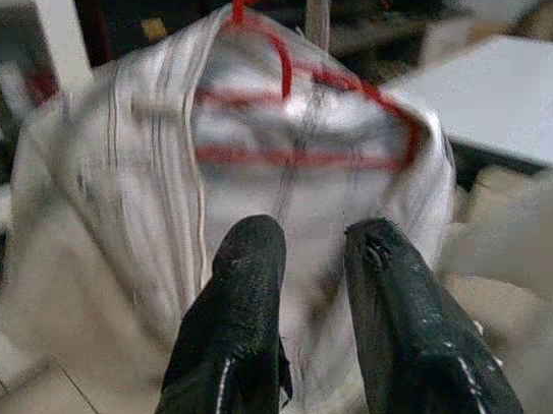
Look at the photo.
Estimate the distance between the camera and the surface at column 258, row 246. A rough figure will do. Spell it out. Eight centimetres.
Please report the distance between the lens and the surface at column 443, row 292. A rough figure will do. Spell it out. Seven centimetres.
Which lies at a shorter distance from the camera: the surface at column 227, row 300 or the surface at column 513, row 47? The surface at column 227, row 300.
